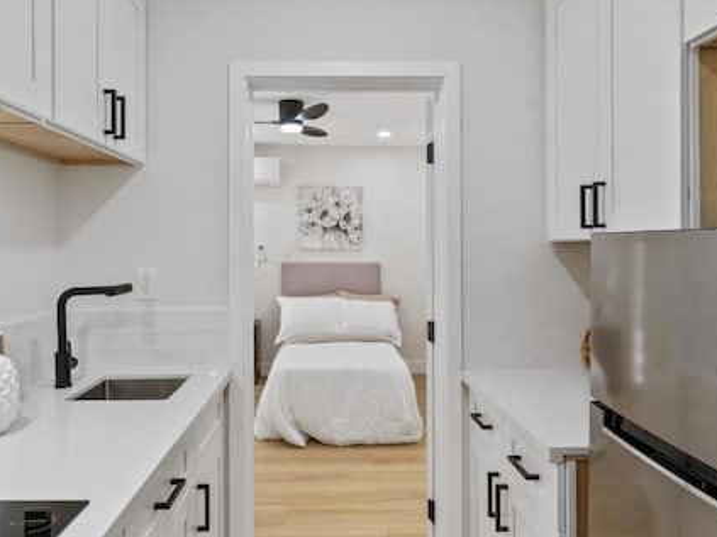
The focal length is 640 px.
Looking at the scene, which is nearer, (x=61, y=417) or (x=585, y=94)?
(x=61, y=417)

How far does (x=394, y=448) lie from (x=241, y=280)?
2289 millimetres

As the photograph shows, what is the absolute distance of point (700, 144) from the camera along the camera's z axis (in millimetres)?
1497

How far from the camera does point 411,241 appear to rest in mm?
6479

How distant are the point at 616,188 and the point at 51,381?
6.26 feet

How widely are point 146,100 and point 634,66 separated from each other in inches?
64.7

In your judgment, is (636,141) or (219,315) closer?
(636,141)

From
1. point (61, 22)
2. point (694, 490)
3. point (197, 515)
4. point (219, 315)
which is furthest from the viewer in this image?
point (219, 315)

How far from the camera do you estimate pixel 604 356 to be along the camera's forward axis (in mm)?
1356

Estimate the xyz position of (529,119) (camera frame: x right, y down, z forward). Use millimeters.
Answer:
(649, -568, 2433)

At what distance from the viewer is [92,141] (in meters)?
1.80

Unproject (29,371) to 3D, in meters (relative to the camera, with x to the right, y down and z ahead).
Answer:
(-1.08, 0.34, 2.06)

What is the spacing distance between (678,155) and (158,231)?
1.72 meters

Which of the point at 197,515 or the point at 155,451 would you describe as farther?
the point at 197,515

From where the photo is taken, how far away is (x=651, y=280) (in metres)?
1.17

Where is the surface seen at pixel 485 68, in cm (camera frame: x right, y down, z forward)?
(48, -76, 241)

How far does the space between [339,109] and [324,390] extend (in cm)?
206

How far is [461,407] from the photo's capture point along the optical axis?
2.42m

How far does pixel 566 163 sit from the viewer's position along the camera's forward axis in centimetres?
222

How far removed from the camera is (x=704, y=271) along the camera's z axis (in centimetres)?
102

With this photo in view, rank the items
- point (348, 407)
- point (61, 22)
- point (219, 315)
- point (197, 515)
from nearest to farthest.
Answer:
point (61, 22)
point (197, 515)
point (219, 315)
point (348, 407)

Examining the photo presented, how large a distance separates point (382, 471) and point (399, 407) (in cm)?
53

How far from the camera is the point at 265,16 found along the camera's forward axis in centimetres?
235
